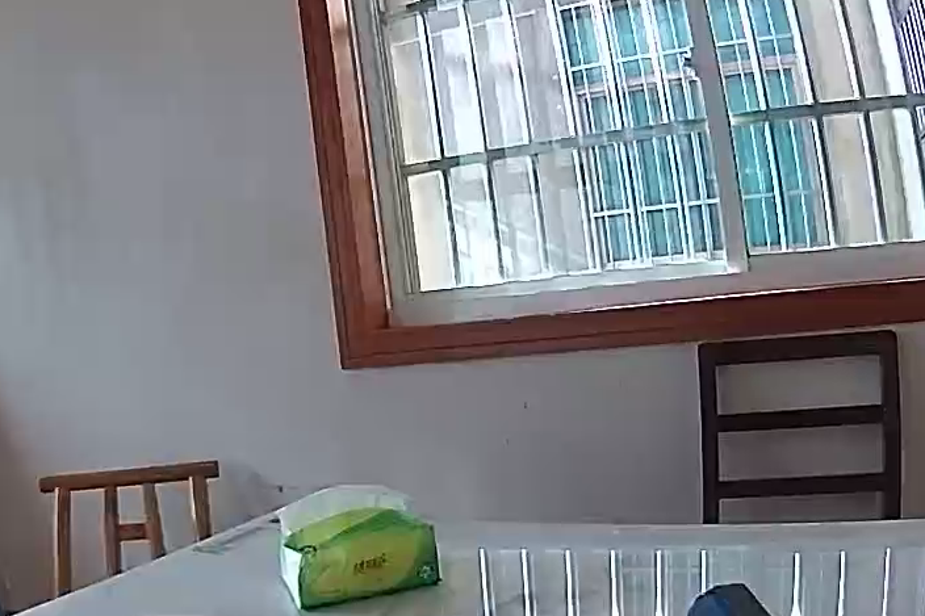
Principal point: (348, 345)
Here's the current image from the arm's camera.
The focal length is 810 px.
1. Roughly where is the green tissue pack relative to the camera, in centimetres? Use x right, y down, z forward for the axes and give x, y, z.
(0.6, 16.4, 71.2)
